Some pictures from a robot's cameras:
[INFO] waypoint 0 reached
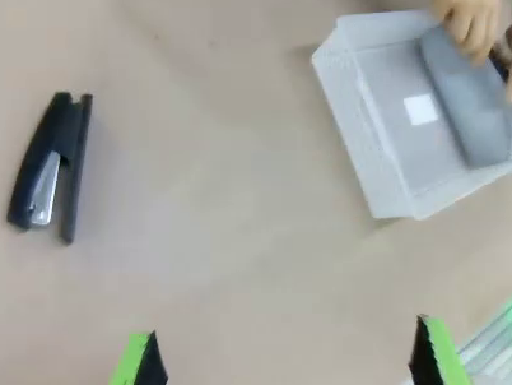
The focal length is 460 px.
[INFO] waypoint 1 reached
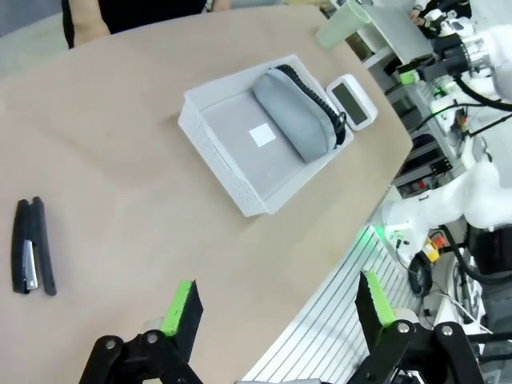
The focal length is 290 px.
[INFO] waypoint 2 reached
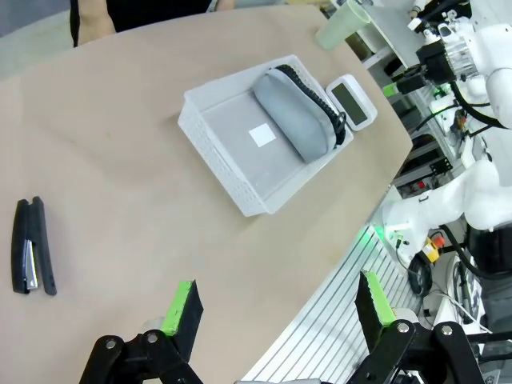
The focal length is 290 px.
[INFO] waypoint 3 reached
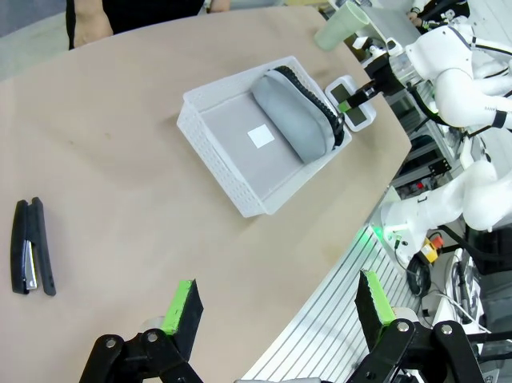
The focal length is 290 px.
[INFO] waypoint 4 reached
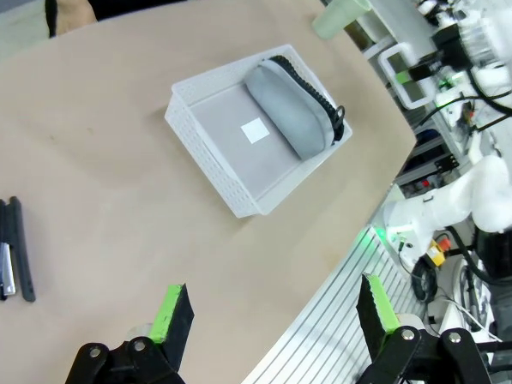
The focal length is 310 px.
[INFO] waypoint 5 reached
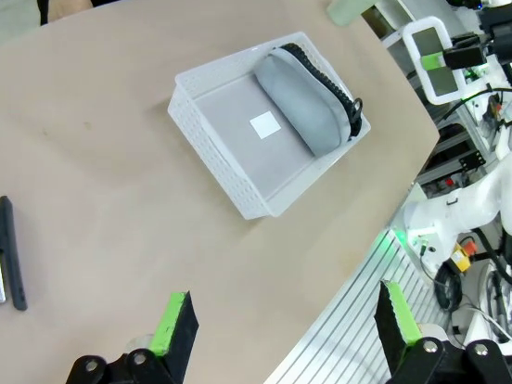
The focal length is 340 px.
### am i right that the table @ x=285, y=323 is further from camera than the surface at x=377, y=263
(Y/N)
N

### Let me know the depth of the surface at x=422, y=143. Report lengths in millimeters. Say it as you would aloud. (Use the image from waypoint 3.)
one thousand nine hundred ninety-one millimetres

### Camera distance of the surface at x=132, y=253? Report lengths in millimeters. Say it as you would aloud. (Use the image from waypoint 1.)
three hundred sixty millimetres

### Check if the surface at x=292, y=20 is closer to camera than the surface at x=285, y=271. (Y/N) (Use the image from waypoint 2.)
N

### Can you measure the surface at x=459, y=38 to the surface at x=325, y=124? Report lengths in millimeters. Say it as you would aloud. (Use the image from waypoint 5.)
two hundred fifty-two millimetres

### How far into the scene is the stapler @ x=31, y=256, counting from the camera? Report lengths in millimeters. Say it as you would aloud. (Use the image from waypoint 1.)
two hundred seventy millimetres

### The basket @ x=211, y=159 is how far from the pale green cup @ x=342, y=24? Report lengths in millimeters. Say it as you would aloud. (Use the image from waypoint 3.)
five hundred fifty-eight millimetres

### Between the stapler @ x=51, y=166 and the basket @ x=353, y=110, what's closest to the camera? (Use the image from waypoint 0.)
the stapler

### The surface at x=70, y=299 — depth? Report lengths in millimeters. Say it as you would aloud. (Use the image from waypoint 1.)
two hundred ninety-nine millimetres

